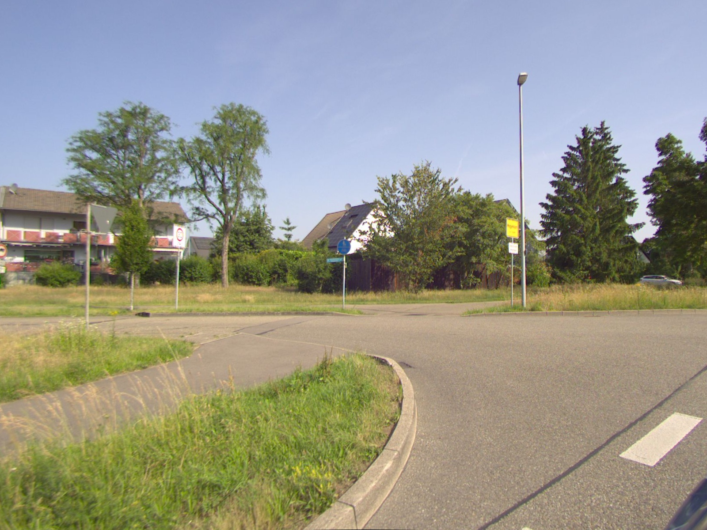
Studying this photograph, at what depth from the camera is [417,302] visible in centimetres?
2270

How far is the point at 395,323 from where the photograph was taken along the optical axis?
41.1ft

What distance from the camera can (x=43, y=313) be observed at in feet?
60.7

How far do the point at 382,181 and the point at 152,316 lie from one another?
46.5 ft

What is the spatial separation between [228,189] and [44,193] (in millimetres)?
24454

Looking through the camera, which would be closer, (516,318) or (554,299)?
(516,318)

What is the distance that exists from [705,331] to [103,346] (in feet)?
40.6

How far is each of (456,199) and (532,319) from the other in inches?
620

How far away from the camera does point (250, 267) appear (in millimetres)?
34940

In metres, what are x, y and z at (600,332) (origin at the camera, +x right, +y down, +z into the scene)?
(5.66, 1.50, 9.89)

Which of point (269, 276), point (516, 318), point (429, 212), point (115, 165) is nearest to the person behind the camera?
point (516, 318)

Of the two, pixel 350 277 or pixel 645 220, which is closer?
pixel 350 277

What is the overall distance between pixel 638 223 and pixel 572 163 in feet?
26.0

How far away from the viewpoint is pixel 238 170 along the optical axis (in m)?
30.6

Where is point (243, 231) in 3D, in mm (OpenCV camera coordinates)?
(-13334, -3937, 53682)

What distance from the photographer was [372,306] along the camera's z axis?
20793 millimetres

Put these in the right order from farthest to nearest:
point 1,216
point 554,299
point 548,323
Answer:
point 1,216, point 554,299, point 548,323

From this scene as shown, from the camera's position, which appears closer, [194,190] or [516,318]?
[516,318]

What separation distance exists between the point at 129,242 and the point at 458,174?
1690 centimetres

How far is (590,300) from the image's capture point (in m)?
15.1

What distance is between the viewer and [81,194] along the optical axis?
32.7 meters

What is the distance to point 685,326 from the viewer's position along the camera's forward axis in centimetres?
1061

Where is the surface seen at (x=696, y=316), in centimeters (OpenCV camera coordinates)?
(1031, 148, 1289)
